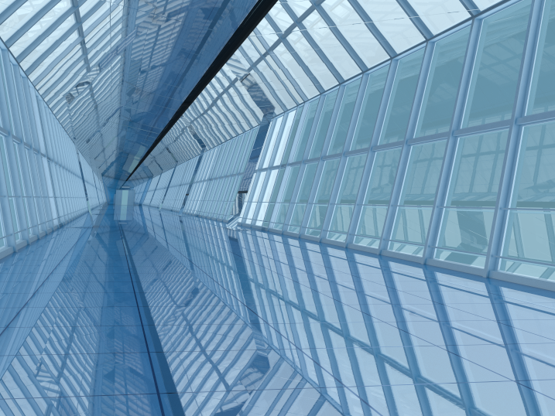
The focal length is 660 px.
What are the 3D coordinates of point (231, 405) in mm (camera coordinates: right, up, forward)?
(-224, -908, 3634)

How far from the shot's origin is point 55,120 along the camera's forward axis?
2240 cm

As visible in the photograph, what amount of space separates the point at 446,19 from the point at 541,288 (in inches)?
212

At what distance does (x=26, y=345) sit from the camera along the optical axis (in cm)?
484

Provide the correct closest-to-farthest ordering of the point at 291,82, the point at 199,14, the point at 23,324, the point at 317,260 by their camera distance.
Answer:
the point at 23,324
the point at 199,14
the point at 317,260
the point at 291,82

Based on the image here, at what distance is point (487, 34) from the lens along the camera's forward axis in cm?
4044

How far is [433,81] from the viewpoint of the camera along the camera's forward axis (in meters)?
37.6

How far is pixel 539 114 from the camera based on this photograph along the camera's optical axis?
9.65 metres

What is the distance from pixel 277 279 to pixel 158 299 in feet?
7.74

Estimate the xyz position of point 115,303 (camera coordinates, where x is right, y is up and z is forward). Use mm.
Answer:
(-1529, -851, 6750)

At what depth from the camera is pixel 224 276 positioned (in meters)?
9.32

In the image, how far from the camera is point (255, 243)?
53.8ft

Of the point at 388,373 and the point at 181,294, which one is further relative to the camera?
the point at 181,294

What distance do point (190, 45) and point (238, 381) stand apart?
8634mm

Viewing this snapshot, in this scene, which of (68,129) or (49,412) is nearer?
(49,412)

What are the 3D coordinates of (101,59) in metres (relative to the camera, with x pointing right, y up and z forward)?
(-4.08, 3.28, 14.82)

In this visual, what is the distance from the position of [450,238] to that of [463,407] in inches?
1284

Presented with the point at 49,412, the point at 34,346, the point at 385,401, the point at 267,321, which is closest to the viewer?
the point at 49,412

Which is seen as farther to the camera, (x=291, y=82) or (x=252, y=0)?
(x=291, y=82)

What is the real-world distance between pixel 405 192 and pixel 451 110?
639 cm

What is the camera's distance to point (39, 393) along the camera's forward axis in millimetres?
3743

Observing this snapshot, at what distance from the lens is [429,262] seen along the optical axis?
11.9m

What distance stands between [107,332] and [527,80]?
25.3 feet
